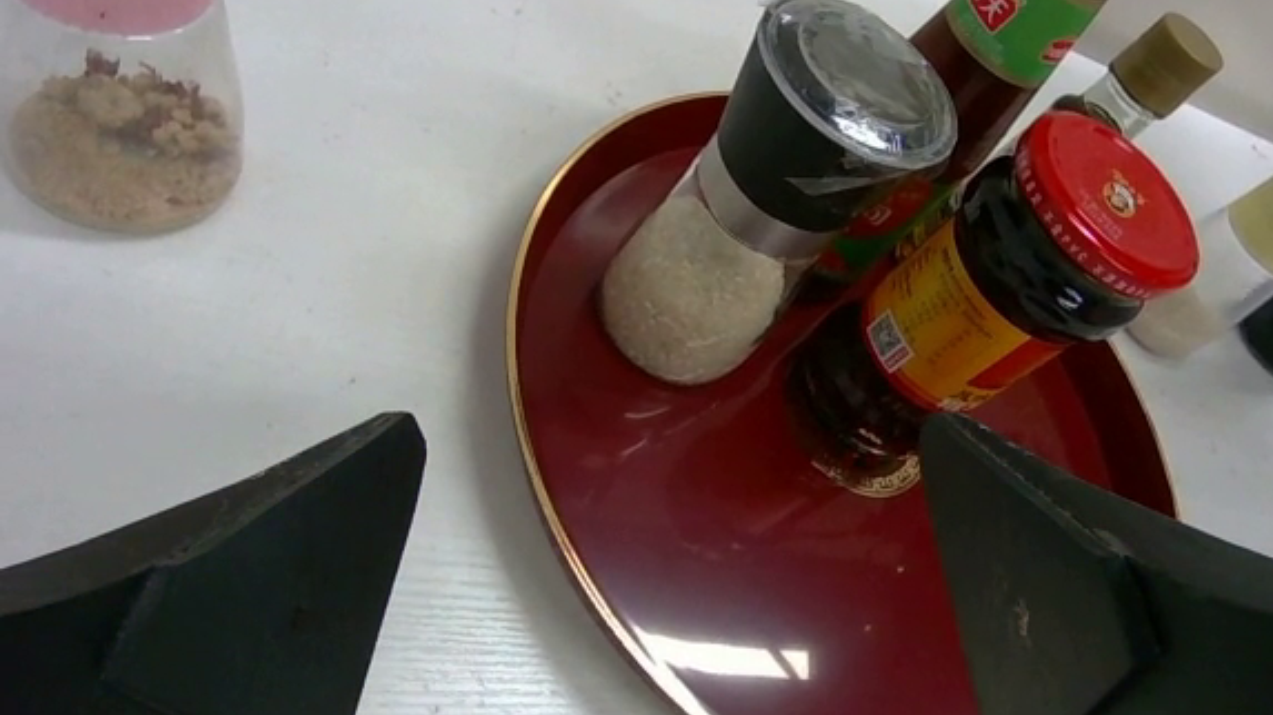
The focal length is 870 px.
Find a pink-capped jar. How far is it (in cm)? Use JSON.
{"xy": [121, 92], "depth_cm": 22.0}
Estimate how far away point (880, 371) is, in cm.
30.7
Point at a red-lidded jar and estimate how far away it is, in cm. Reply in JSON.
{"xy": [1069, 234], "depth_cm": 23.9}
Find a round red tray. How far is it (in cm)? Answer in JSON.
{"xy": [778, 600], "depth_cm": 29.2}
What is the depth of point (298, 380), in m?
0.261
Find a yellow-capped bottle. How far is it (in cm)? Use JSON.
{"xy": [994, 45], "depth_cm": 27.3}
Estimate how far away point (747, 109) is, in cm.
23.0
